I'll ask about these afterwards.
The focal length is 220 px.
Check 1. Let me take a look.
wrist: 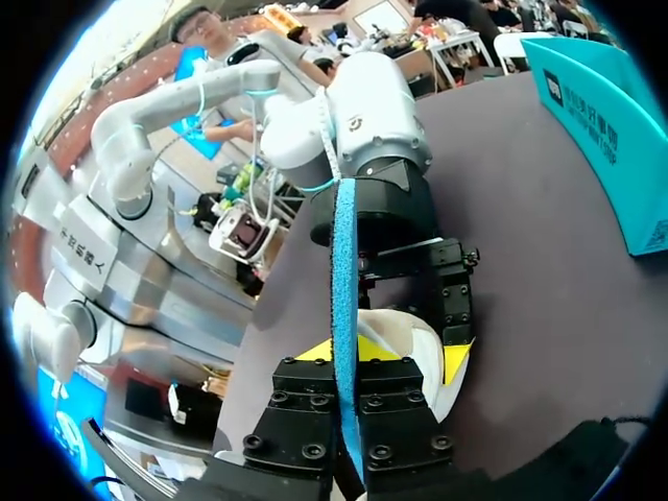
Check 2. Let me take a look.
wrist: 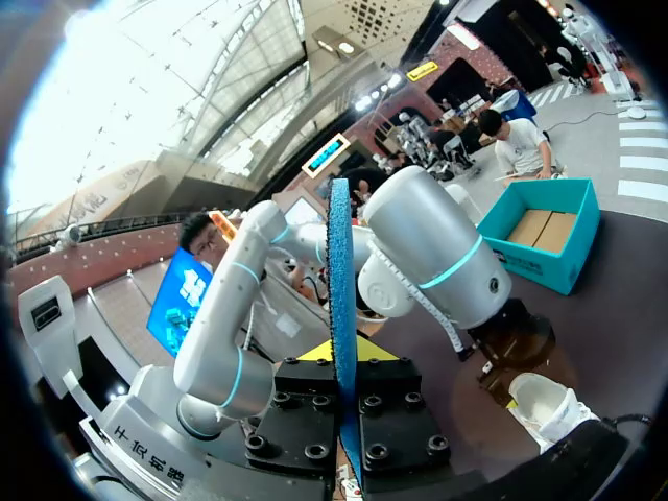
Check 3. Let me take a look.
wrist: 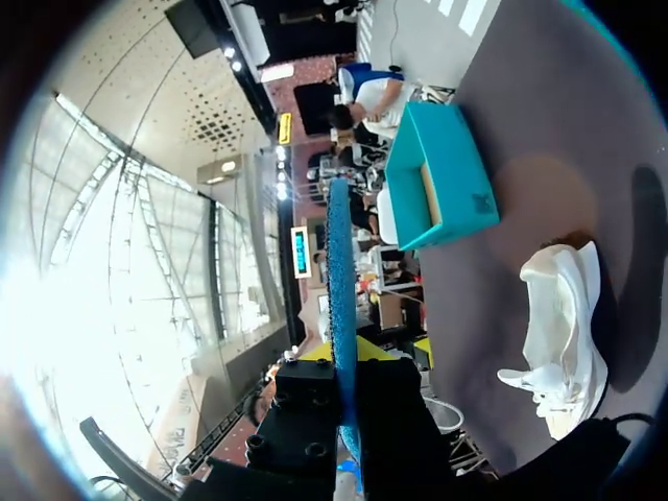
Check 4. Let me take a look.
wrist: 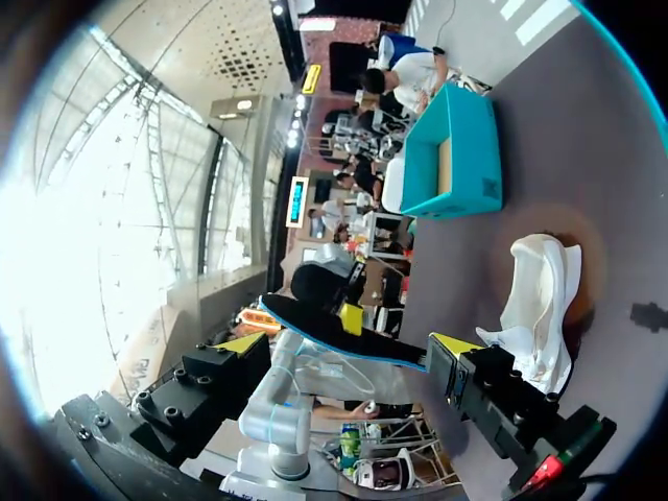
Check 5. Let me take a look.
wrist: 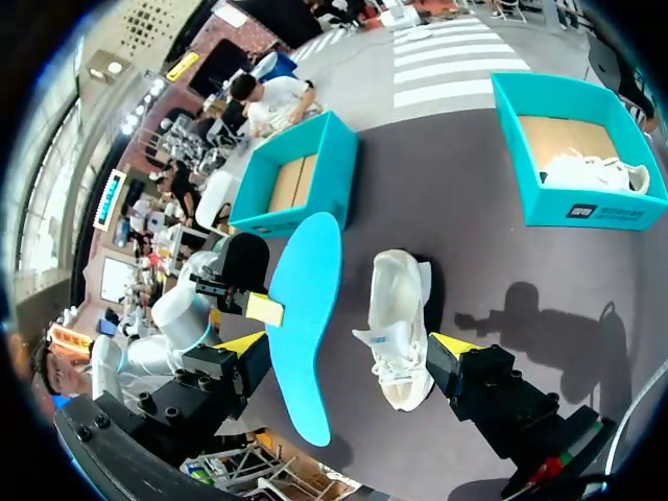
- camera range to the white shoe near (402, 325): 26.4 centimetres
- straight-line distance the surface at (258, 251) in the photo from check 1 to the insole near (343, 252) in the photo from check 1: 166.5 centimetres
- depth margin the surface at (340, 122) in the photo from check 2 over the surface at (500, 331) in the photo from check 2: 609.4 centimetres
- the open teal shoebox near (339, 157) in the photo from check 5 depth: 51.2 centimetres
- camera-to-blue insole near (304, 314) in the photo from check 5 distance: 18.2 centimetres
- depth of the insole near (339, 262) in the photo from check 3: 7.8 centimetres
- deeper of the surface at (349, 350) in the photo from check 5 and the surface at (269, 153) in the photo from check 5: the surface at (269, 153) in the photo from check 5
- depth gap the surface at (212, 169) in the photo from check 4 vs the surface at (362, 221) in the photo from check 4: 183.5 centimetres
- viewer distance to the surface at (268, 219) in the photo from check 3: 687.1 centimetres
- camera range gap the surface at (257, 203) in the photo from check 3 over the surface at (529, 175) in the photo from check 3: 621.7 centimetres
